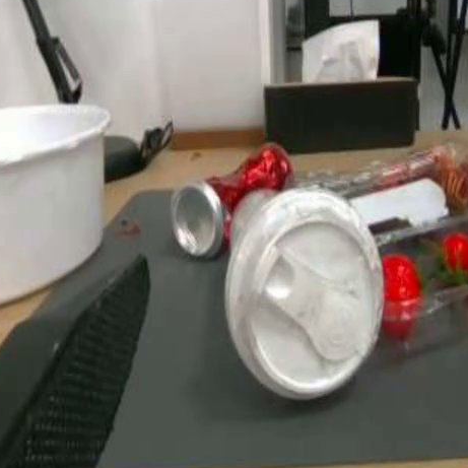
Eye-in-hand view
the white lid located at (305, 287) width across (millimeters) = 85
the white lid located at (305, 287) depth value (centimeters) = 26.0
